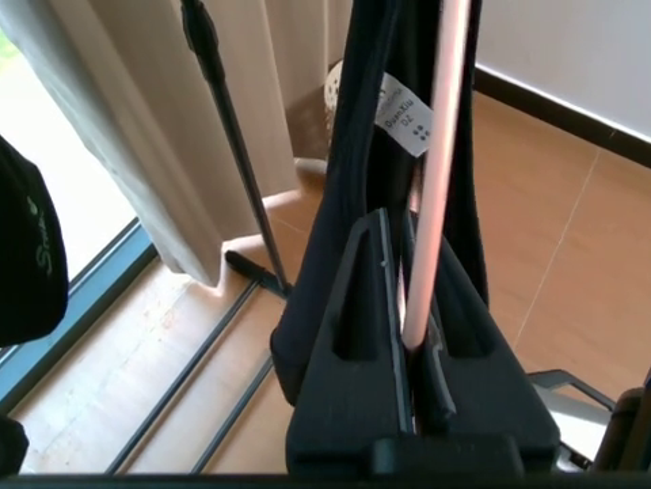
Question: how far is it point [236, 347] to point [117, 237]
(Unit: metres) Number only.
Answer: 0.469

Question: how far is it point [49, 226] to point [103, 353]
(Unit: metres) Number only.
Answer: 0.694

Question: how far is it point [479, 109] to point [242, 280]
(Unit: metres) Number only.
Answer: 0.987

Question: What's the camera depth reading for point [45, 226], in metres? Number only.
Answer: 0.577

